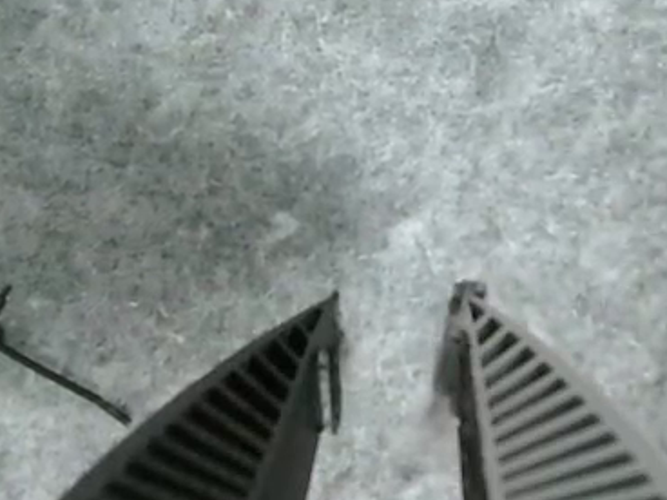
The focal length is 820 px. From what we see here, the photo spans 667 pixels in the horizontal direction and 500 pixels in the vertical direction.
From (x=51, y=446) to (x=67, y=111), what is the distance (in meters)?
0.07

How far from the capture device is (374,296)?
6.43 inches

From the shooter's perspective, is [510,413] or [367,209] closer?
[510,413]

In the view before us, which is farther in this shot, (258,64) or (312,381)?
(258,64)

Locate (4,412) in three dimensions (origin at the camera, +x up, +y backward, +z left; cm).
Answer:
(-3.2, -16.8, 6.5)

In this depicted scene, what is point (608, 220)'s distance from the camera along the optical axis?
16.1cm

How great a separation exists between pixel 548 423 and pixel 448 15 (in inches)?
3.74

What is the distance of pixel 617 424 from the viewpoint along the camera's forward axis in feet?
0.33

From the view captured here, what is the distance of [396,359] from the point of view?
0.16m

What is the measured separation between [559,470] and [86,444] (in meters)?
0.10

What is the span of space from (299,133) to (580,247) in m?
0.06

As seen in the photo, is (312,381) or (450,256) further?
(450,256)

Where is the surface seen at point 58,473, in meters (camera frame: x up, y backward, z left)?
(-0.044, -0.167, 0.054)

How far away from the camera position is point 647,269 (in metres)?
0.16

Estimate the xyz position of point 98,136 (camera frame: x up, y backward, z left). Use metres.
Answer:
(0.024, -0.171, 0.049)

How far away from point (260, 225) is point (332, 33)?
1.69 inches

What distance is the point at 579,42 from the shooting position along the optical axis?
16.5cm

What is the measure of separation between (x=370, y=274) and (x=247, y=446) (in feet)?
0.21

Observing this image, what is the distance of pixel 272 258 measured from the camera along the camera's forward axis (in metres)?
0.17

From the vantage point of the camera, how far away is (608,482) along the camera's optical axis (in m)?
0.09

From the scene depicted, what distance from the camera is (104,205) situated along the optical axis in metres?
0.17
